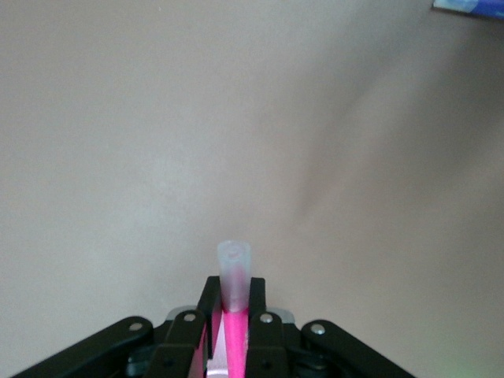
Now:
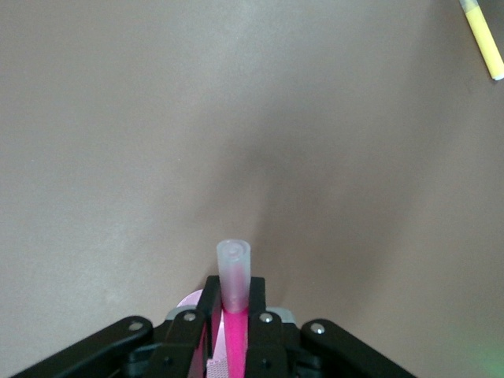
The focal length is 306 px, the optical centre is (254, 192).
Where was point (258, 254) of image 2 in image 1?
[275, 298]
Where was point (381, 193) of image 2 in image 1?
[396, 270]
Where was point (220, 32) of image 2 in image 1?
[270, 116]
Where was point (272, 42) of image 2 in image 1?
[320, 128]
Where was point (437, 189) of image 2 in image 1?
[455, 275]
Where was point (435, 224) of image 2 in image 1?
[442, 302]
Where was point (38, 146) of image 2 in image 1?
[117, 202]
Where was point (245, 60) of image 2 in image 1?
[290, 144]
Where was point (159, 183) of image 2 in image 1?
[204, 238]
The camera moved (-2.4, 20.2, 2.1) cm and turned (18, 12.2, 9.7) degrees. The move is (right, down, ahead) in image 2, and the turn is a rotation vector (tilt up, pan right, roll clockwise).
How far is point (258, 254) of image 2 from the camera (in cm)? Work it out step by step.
Same point in image 1: (275, 298)
Lens distortion: small
Without the rotation = (275, 298) rotated by (-18, -12.2, -9.7) degrees = (237, 423)
Parallax in y = 423 − 254 = 169 px
Pixels from centre = 423 − 192 = 231 px
Depth = (focal length × move down − pixels from centre × move ahead) / parallax = (306 × 20.2 − 231 × 2.1) / 169 = (6181.2 − 485.1) / 169 = 5696.1 / 169 = 33.7 cm
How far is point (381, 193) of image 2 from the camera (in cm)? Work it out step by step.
Same point in image 1: (396, 270)
Lens distortion: small
Without the rotation = (396, 270) rotated by (-18, -12.2, -9.7) degrees = (355, 351)
Parallax in y = 351 − 193 = 158 px
Pixels from centre = 351 − 192 = 159 px
Depth = (focal length × move down − pixels from centre × move ahead) / parallax = (306 × 20.2 − 159 × 2.1) / 158 = (6181.2 − 333.9) / 158 = 5847.3 / 158 = 37.0 cm
